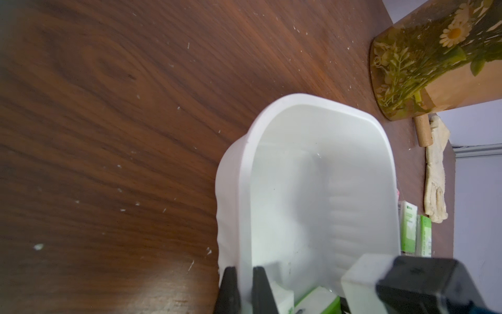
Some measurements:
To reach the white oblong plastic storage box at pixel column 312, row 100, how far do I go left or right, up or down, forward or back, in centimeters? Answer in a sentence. I can touch the white oblong plastic storage box at pixel column 312, row 100 with my fingertips by moving 4.0 centimeters right, 7.4 centimeters up and 5.9 centimeters forward.
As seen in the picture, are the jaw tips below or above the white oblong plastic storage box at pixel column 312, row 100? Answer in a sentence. The jaw tips appear below the white oblong plastic storage box at pixel column 312, row 100 in the picture.
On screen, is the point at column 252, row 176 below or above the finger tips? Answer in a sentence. In the frame, the point at column 252, row 176 is above the finger tips.
